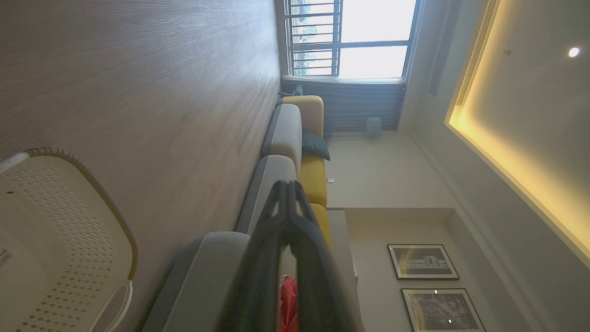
Question: Please report how much more distance separates the camera from point column 484, row 290 than from point column 217, row 281. Give it in feet.
Answer: around 5 ft

Question: the depth at point column 442, row 149 in feet?
Answer: around 11 ft

Question: Please compute the straight-line distance between point column 484, row 290 and point column 217, row 281. Give it in feet.
Answer: around 9 ft

Question: How far is point column 494, row 51 beyond point column 50, row 290 as seen from the camera in feet?
Answer: around 7 ft

